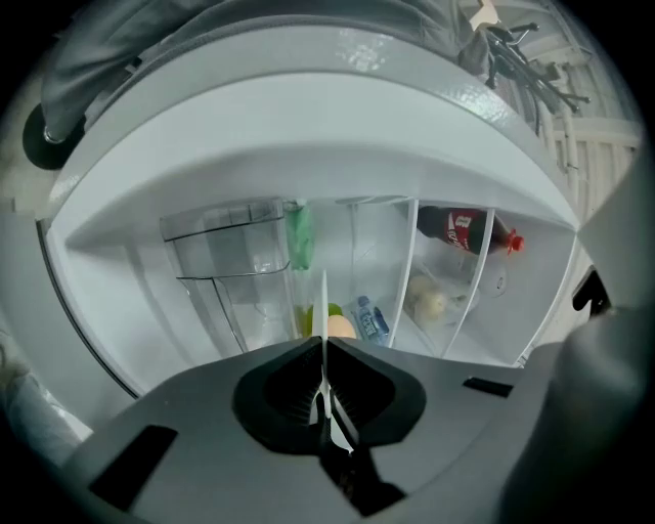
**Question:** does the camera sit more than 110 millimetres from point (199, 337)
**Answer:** Yes

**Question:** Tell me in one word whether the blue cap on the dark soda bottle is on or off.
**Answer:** Red

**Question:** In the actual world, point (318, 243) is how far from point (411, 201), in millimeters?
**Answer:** 321 millimetres

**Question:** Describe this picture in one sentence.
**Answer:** A wide-angle view over a gripper shows the inside of a white refrigerator holding a few items, including a bottle of dark soda and some food.

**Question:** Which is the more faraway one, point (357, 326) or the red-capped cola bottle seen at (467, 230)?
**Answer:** Point (357, 326)

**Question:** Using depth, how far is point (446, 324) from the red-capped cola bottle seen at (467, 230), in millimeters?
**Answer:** 326 millimetres

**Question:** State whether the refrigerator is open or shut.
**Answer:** Open

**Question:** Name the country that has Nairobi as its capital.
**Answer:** Nairobi is the capital of Kenya.

